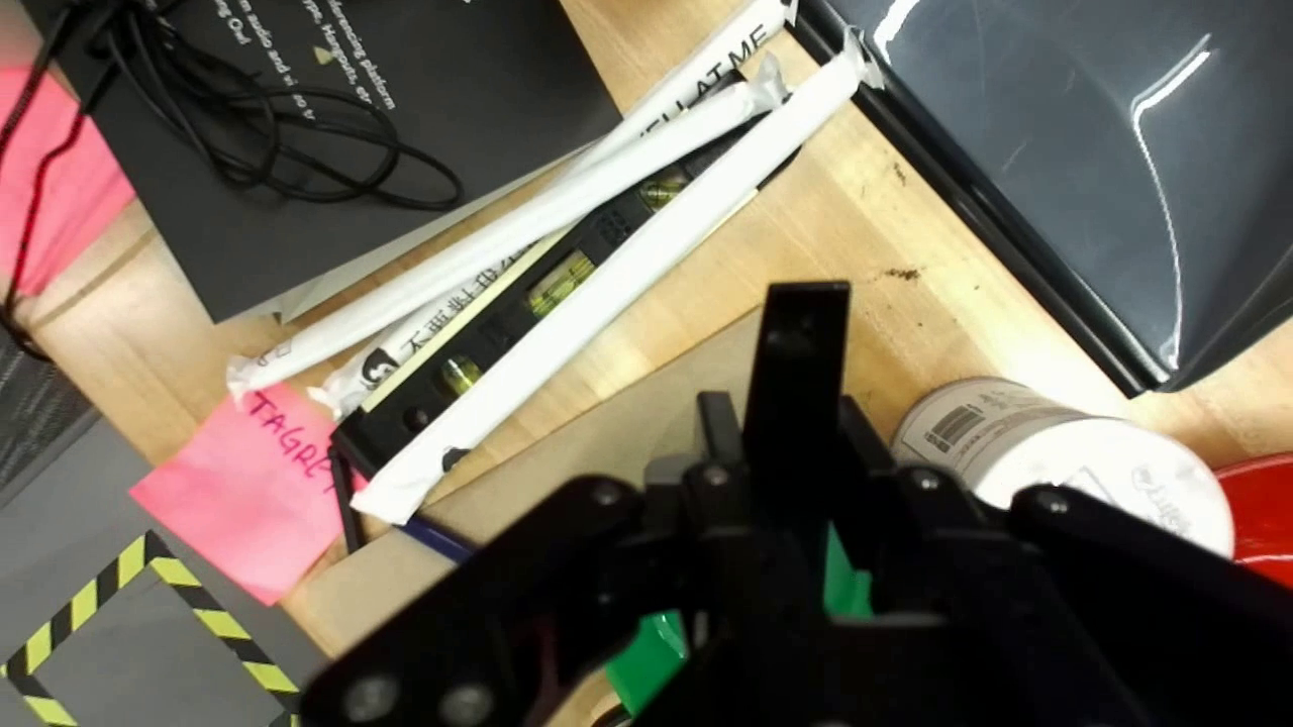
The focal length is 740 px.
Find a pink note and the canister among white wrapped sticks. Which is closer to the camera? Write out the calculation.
Pink note: pixel (247, 495), depth: about 31.5 cm
Canister among white wrapped sticks: pixel (625, 279), depth: about 27.5 cm
Comparison: 27.5 < 31.5
Answer: canister among white wrapped sticks
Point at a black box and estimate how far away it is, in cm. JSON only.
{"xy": [455, 101], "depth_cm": 28.3}
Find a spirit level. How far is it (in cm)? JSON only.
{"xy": [562, 285], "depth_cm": 28.9}
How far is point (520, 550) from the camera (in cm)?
10.4
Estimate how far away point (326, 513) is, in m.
0.319
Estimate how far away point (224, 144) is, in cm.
26.1
